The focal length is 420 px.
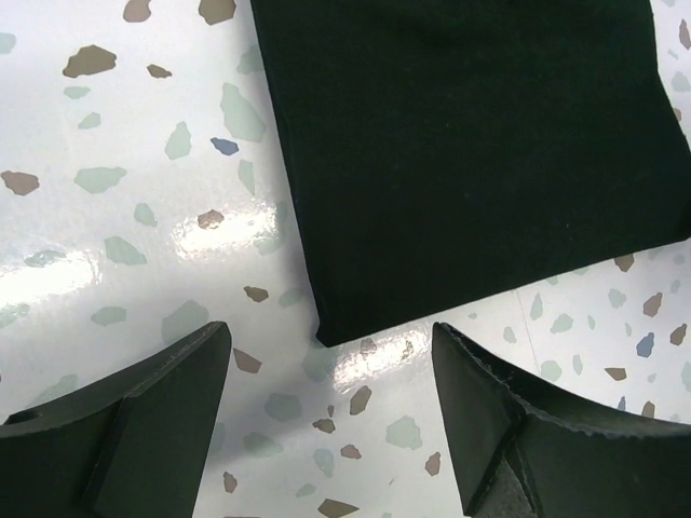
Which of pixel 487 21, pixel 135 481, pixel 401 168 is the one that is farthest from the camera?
pixel 487 21

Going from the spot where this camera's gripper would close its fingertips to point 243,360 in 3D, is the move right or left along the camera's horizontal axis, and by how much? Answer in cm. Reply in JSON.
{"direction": "left", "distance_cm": 3.7}

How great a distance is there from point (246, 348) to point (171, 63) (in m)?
0.12

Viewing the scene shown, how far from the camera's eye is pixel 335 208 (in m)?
0.18

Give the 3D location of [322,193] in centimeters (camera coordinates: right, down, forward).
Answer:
(-1.3, -3.0, 18.2)

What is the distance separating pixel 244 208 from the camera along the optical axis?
17.6 cm

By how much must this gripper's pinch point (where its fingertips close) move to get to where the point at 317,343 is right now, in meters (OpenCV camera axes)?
(-0.007, 0.011, 0.036)

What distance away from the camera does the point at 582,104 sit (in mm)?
236

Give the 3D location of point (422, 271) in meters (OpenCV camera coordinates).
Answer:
(0.033, 0.004, 0.196)

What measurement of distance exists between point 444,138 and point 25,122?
171 mm

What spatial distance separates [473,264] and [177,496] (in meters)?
0.16

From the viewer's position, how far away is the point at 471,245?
20.6cm

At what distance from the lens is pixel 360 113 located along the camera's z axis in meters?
0.19

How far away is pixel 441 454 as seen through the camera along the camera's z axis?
0.664ft

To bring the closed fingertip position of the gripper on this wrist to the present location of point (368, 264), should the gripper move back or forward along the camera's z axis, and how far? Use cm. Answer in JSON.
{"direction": "forward", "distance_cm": 4.0}

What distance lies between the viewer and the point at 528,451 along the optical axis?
0.07 meters

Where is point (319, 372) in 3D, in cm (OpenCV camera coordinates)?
(-1.5, 4.8, 18.3)

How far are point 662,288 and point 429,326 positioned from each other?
174mm

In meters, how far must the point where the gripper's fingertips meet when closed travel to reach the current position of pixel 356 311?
0.04

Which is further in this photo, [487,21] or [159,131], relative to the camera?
[487,21]

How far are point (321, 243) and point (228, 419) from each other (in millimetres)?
81

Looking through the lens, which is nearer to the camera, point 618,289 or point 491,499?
point 491,499

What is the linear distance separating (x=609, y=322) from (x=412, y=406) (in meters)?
0.14

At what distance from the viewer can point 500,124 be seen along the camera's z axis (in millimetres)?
216

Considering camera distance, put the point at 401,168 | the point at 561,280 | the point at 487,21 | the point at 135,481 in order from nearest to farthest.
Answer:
the point at 135,481, the point at 401,168, the point at 487,21, the point at 561,280

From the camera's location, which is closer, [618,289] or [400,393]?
[400,393]

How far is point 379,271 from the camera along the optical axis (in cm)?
19.0
